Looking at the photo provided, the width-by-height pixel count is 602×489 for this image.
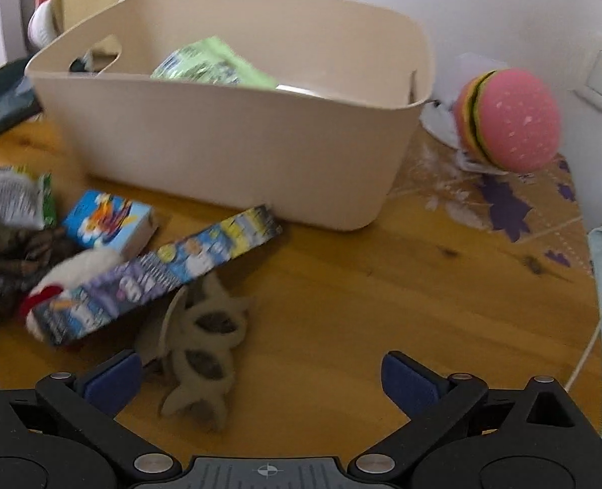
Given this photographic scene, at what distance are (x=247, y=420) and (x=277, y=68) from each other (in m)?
0.300

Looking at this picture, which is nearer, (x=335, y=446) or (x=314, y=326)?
(x=335, y=446)

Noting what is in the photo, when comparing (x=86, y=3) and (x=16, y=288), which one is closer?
(x=16, y=288)

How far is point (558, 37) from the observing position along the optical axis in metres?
0.270

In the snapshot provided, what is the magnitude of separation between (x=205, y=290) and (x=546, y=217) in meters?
0.286

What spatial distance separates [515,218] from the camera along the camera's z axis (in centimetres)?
27.5

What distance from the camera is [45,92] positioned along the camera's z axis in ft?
0.637

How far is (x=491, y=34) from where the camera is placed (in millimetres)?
301

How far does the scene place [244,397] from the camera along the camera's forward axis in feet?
0.600

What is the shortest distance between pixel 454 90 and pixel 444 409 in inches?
14.82

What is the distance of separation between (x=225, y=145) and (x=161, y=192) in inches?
3.43

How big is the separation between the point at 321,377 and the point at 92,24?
0.317 meters

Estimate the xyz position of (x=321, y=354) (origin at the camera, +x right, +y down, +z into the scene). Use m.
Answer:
(0.011, 0.060, 0.199)

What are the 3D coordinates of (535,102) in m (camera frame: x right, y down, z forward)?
(0.174, -0.106, 0.225)

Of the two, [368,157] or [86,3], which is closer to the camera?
[368,157]

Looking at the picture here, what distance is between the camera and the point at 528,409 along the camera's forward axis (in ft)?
0.220

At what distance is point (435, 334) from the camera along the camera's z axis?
0.209 meters

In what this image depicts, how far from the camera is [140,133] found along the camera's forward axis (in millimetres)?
211

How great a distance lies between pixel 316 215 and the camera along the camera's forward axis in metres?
0.238

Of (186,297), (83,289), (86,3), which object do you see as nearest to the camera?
(83,289)

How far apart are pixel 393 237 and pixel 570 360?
15.5 centimetres

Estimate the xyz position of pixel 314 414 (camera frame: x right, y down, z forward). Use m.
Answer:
(0.008, 0.086, 0.179)

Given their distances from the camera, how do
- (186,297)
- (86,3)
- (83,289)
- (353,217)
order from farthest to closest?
(86,3) > (353,217) > (186,297) > (83,289)
